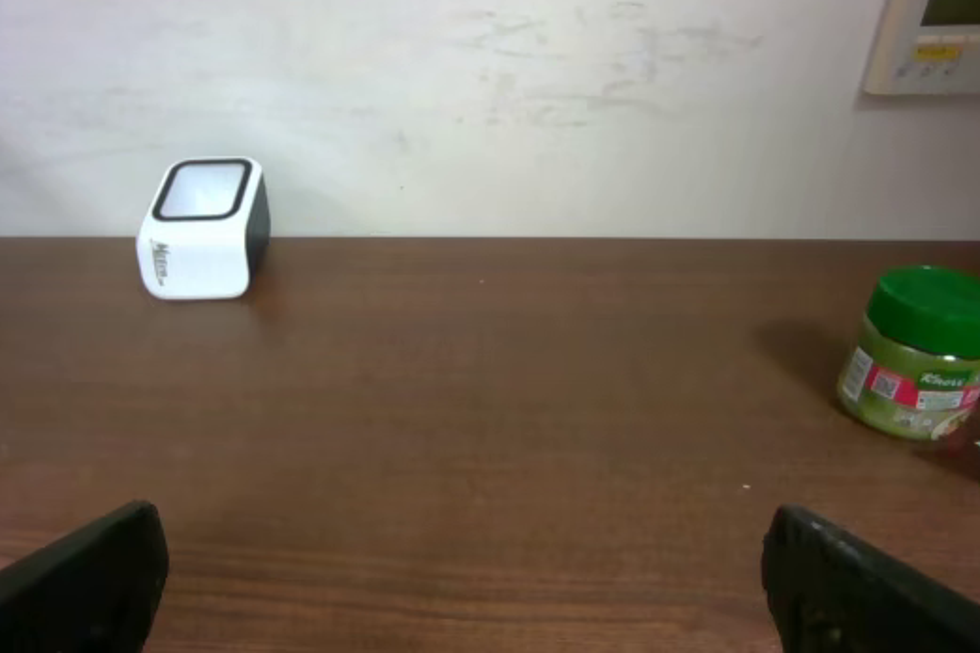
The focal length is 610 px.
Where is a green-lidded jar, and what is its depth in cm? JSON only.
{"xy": [941, 317], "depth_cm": 31.6}
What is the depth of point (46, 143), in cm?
60.5
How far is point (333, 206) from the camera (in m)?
0.623
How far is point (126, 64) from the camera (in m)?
0.564
